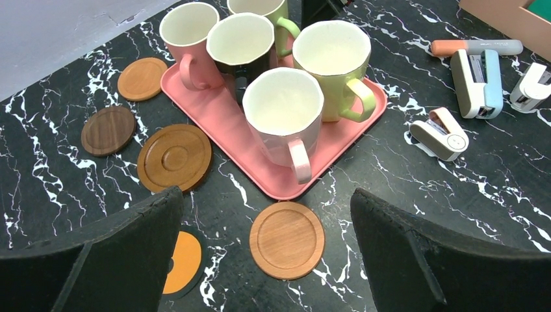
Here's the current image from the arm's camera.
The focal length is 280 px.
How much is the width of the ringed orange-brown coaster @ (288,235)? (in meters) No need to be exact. 0.09 m
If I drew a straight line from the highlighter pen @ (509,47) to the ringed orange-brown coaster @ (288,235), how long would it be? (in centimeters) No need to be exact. 41 cm
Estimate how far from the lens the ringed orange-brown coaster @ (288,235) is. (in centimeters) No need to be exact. 33 cm
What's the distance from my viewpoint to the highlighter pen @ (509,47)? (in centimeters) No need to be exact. 39 cm
